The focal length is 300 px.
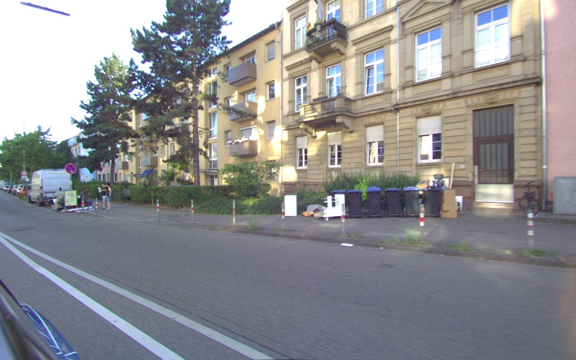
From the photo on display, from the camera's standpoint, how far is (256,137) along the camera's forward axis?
22.3m

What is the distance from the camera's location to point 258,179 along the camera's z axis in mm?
16542

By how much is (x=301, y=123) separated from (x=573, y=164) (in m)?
11.7

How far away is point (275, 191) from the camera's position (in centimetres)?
2084

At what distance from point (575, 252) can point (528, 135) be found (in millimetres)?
6491

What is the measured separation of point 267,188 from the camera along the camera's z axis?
19970mm

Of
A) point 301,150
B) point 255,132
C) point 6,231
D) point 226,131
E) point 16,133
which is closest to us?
point 6,231

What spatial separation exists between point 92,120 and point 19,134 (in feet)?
21.9

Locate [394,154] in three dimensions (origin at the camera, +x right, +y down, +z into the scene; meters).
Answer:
(5.46, -1.20, 14.72)

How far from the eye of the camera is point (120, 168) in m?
43.1

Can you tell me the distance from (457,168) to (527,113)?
2958mm

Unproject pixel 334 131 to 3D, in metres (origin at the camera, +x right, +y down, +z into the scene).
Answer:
(3.00, -2.72, 17.54)

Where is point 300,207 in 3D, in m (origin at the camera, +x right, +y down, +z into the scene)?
(0.74, 1.20, 13.19)

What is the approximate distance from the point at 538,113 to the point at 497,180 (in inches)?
105

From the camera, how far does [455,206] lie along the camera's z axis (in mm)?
10673

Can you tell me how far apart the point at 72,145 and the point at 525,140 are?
297 feet

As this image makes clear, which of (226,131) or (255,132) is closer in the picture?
(255,132)

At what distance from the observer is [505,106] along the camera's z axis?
11.6 m

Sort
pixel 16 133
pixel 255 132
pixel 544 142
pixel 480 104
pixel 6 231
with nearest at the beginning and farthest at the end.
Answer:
1. pixel 6 231
2. pixel 544 142
3. pixel 480 104
4. pixel 255 132
5. pixel 16 133

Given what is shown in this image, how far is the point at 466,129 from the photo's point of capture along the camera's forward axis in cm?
1228

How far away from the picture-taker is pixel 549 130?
10600mm

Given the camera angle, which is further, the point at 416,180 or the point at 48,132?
the point at 48,132

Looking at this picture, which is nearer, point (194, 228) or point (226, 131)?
point (194, 228)
